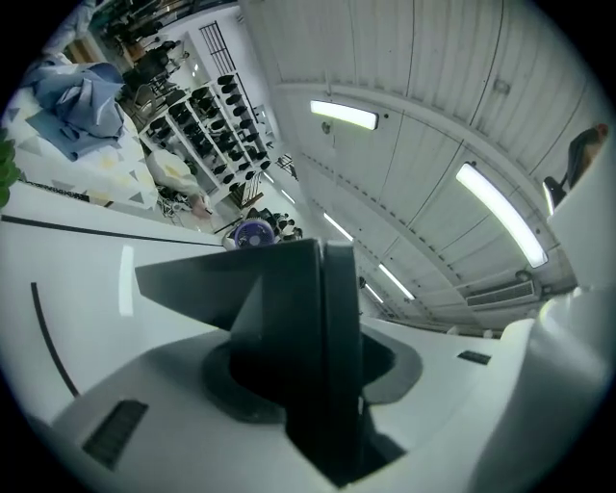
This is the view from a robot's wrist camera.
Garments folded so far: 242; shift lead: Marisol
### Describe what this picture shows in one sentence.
A tilted fisheye view from a gripper shows its dark jaws over a white surface, with a cluttered room, a rack of dark items and a ceiling with bright strip lights beyond.

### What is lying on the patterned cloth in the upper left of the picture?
A crumpled piece of blue fabric

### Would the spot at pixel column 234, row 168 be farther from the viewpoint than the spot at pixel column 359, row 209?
No.

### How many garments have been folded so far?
242 garments

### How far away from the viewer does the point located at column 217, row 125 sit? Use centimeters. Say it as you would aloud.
One hundred eighty-six centimetres.

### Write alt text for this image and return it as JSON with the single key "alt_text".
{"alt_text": "Fisheye view past a dark gripper into a workshop-like room with blue fabric on a patterned cloth, a rack of dark items and long ceiling lights"}

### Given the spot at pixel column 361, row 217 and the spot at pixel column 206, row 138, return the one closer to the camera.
The spot at pixel column 206, row 138.

